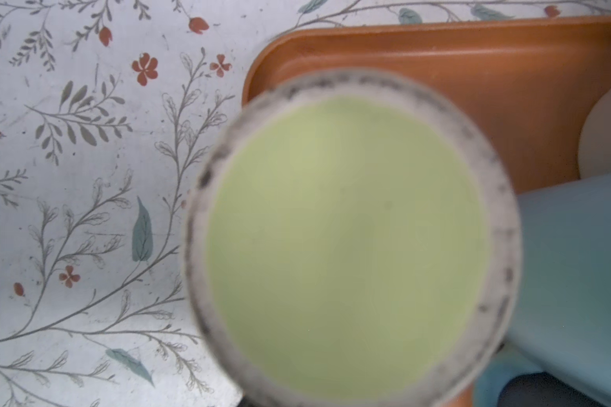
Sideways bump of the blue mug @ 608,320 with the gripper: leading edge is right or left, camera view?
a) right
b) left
a)
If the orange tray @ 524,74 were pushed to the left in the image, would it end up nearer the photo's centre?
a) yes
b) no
a)
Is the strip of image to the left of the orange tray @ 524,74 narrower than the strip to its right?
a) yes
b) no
b)
